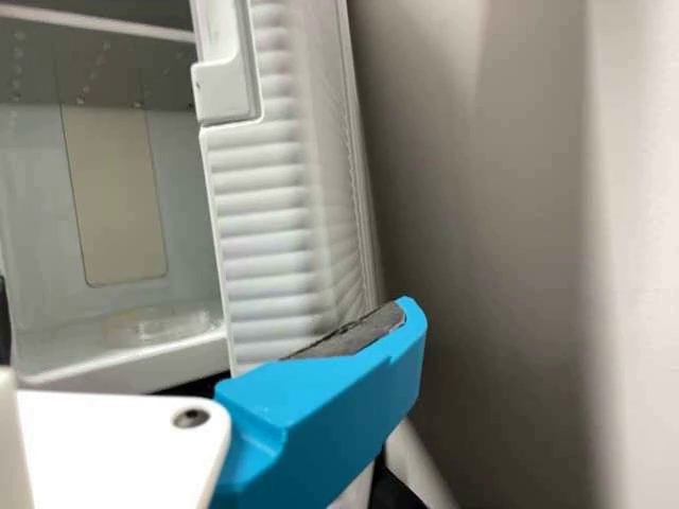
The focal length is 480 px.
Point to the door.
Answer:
(260,223)

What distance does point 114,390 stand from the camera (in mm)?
388

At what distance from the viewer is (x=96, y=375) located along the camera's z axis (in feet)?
1.25

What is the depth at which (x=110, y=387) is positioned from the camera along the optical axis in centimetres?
38.7
